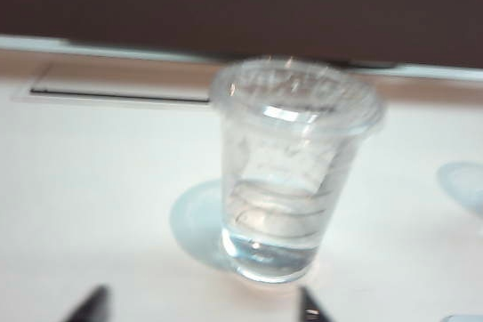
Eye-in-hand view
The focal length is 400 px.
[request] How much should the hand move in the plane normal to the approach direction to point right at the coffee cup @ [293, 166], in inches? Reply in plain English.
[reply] It's 1.4 inches to the right and 1.3 inches down.
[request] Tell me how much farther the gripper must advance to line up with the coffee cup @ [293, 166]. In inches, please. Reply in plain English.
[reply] 4.4 inches.
